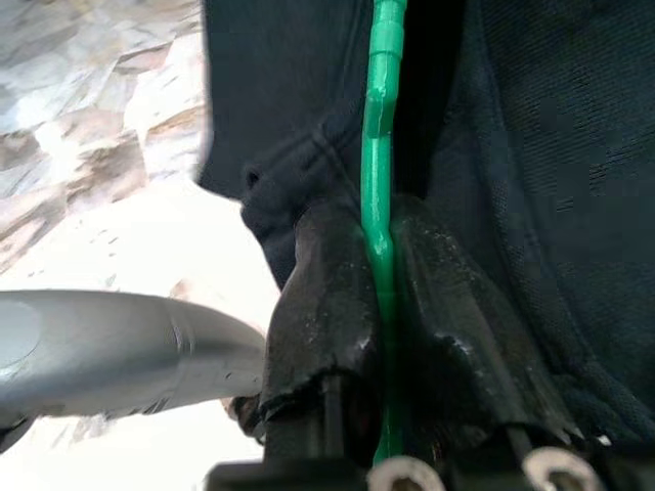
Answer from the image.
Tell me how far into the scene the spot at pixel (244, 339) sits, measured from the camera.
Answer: 40.5 cm
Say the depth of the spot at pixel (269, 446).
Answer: 6.7 cm
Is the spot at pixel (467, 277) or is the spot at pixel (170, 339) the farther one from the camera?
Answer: the spot at pixel (170, 339)
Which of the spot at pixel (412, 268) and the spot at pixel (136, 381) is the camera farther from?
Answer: the spot at pixel (136, 381)
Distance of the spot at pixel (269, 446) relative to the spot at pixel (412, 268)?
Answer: 3.7 cm
